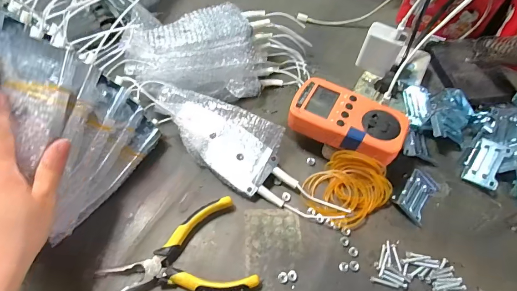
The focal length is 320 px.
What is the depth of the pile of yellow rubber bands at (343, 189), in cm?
36.1
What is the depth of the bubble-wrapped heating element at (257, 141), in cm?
37.4
